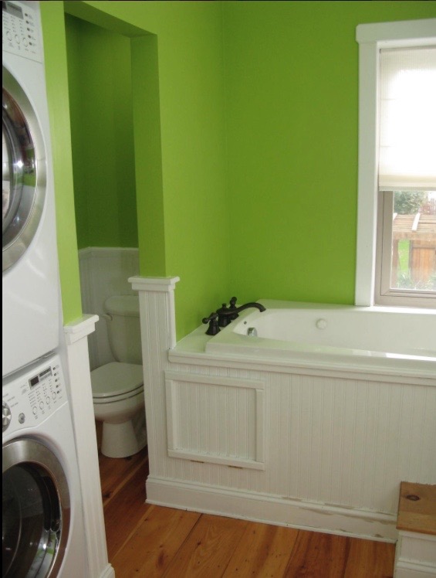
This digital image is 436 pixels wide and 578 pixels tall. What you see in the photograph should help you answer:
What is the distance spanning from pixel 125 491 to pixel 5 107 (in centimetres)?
179

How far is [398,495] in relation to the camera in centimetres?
217

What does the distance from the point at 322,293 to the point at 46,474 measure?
5.69ft

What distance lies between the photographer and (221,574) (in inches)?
80.7

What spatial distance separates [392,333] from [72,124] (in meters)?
1.95

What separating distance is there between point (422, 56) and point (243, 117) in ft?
2.79

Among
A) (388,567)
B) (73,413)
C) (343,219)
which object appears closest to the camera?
(73,413)

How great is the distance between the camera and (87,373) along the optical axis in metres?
1.82

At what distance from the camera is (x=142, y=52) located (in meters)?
2.21

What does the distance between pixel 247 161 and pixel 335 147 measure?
1.42 ft

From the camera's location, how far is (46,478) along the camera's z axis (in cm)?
162

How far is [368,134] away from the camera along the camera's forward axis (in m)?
2.72

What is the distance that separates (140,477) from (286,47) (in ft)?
6.80

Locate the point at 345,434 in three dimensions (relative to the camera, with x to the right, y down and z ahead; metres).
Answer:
(0.47, 0.54, 2.20)

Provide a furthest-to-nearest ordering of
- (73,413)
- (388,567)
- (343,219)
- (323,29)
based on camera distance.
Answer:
(343,219), (388,567), (73,413), (323,29)

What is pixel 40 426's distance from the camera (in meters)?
1.57

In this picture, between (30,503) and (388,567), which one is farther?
(388,567)

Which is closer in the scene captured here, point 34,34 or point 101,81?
point 34,34

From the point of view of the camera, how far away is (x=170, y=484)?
248cm

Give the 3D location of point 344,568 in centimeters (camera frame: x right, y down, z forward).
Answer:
(44, 97, 207)

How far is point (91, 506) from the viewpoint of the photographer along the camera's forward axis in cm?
185

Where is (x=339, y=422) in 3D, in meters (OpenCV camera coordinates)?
(0.45, 0.49, 2.20)

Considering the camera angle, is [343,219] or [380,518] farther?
[343,219]
